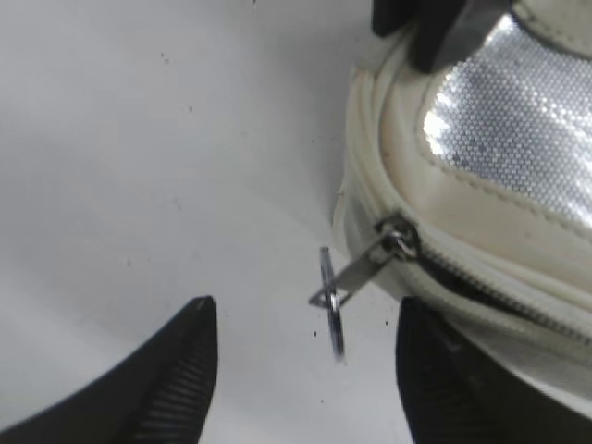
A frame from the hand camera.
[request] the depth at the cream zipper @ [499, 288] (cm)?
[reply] about 9.6 cm
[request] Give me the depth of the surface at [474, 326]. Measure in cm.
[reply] about 10.5 cm
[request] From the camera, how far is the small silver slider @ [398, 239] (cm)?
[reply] about 10.2 cm
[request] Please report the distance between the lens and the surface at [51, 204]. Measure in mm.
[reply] about 251 mm
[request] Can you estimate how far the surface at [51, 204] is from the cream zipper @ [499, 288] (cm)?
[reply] about 23.6 cm
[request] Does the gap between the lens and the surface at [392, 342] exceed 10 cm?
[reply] yes
